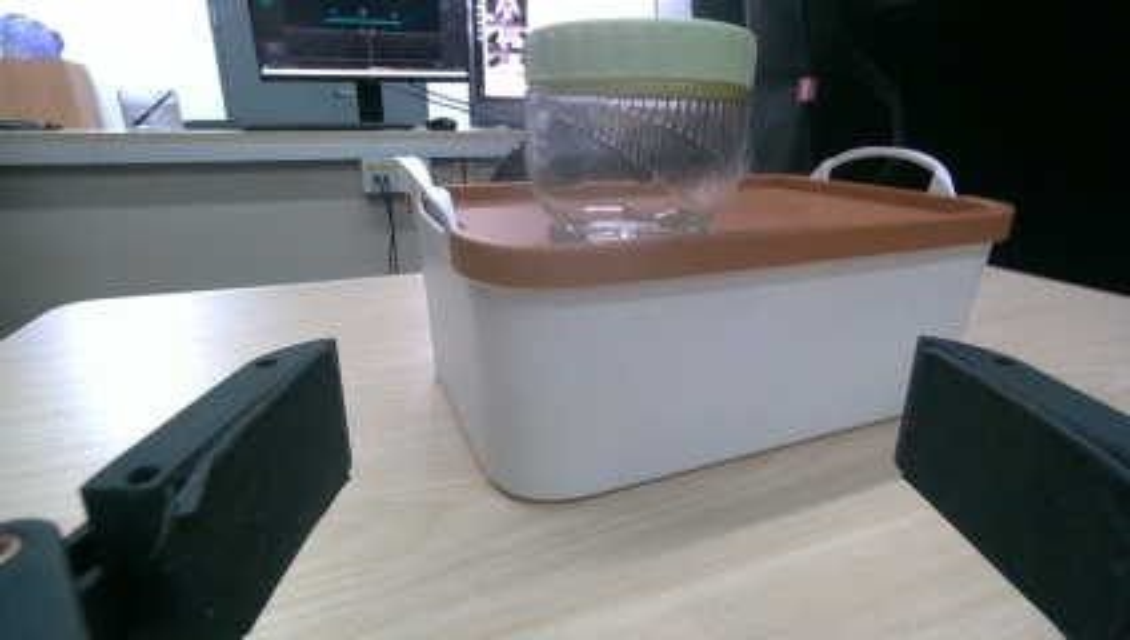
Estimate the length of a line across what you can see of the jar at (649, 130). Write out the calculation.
Real size: about 7.6 cm
Opposite edges: (526, 130), (750, 130)
Size in pixels = 750 - 526 = 224 px
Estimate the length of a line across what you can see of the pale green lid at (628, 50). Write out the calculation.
Real size: about 7.2 cm
Opposite edges: (526, 48), (755, 54)
Size in pixels = sqrt((755 - 526)^2 + (54 - 48)^2) = 229 px
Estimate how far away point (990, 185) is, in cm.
123.0
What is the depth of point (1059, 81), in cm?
109.5
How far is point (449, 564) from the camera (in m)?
0.19
